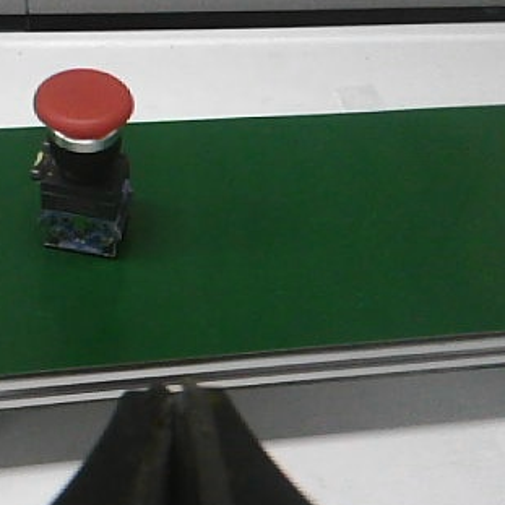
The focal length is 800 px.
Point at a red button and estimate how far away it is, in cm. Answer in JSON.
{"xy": [82, 101], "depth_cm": 31.0}
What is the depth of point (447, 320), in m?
0.344
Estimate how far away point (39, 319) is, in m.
0.330
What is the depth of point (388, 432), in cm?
39.1
